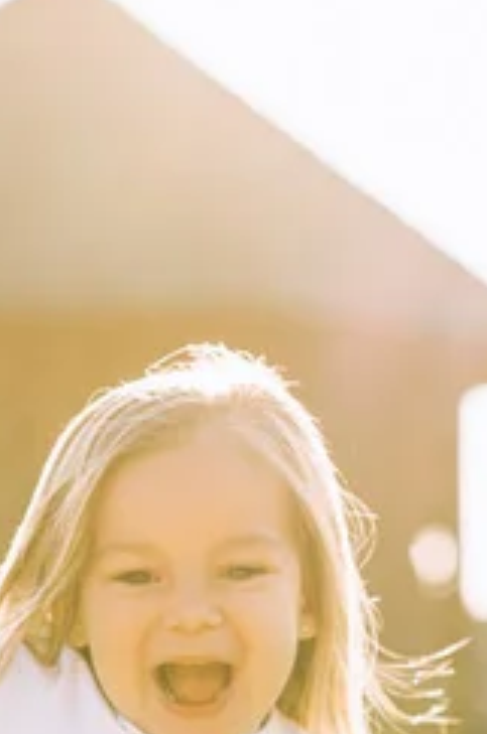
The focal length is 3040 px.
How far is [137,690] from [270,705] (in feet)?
0.56

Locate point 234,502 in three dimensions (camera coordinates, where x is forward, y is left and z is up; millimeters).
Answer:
(3175, 9, -142)

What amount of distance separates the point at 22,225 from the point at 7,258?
0.73 ft

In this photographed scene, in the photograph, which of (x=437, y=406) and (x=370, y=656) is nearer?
(x=370, y=656)

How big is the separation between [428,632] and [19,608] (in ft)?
42.0

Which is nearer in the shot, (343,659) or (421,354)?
(343,659)

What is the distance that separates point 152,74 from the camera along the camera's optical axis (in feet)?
50.9

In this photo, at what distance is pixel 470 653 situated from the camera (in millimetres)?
16197

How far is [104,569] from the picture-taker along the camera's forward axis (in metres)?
3.16

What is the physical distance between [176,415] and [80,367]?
12.1 metres

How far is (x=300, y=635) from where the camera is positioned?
10.9ft

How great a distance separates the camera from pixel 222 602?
3.13 m

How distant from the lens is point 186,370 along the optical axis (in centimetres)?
336

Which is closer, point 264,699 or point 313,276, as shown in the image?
point 264,699

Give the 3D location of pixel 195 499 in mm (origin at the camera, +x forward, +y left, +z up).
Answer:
(3161, 50, -138)

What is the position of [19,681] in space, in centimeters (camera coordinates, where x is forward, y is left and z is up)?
(315, 23, -33)

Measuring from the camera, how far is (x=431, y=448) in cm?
1611

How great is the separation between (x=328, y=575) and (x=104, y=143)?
39.3ft

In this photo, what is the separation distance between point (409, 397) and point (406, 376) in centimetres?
11

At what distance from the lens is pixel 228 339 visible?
583 inches

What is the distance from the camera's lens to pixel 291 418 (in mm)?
3313
